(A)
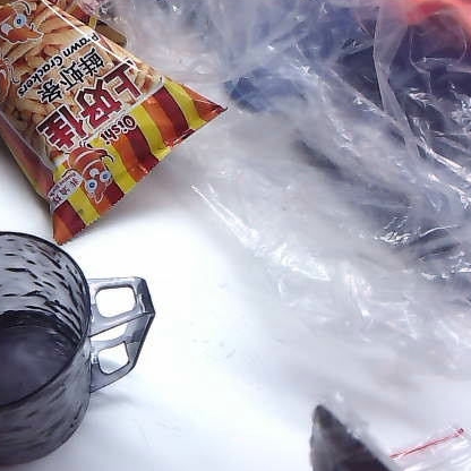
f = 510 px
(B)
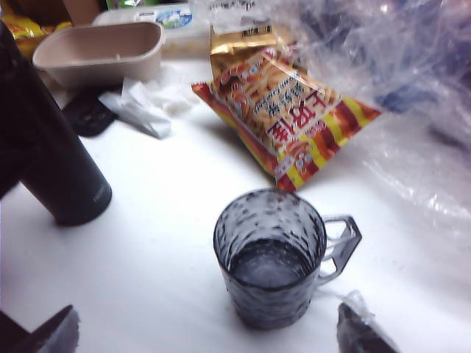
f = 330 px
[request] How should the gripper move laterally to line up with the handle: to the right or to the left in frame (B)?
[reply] Right
